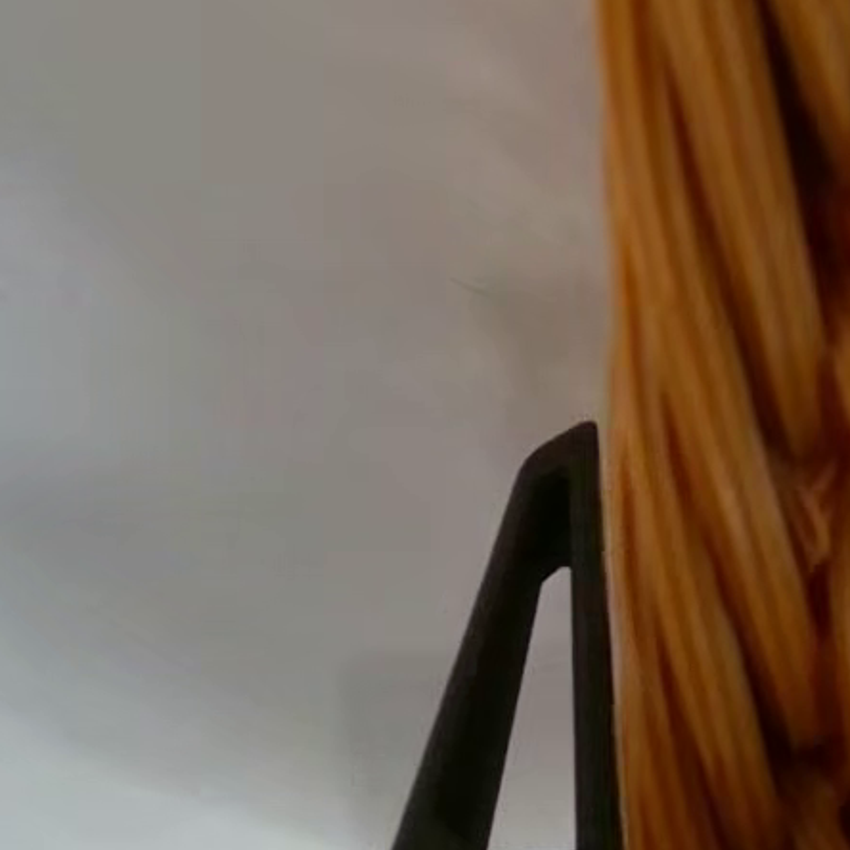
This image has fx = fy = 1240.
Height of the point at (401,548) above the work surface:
0.000 m
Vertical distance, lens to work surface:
0.127 m
